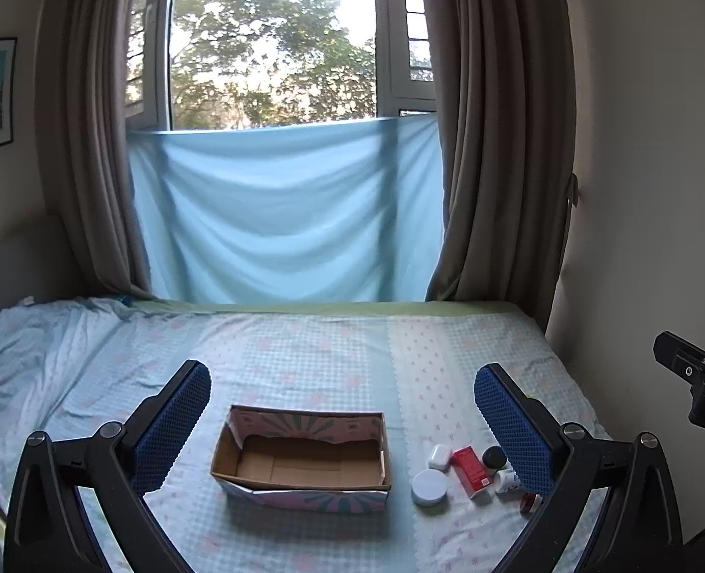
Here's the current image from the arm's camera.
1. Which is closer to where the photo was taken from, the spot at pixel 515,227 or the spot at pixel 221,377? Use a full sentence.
Of the spot at pixel 515,227 and the spot at pixel 221,377, the camera is closer to the spot at pixel 221,377.
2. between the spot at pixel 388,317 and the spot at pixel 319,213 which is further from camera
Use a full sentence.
Measured from the camera, the farther of the spot at pixel 388,317 and the spot at pixel 319,213 is the spot at pixel 319,213.
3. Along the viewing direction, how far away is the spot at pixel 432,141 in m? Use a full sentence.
The camera depth at the spot at pixel 432,141 is 1.011 meters.
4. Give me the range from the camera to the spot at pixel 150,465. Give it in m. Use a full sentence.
From the lens, the spot at pixel 150,465 is about 0.065 meters away.
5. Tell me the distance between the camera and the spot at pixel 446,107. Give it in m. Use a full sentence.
The estimated depth of the spot at pixel 446,107 from the camera is 0.815 meters.
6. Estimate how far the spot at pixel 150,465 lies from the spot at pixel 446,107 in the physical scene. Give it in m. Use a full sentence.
The distance of the spot at pixel 446,107 from the spot at pixel 150,465 is about 1.017 meters.
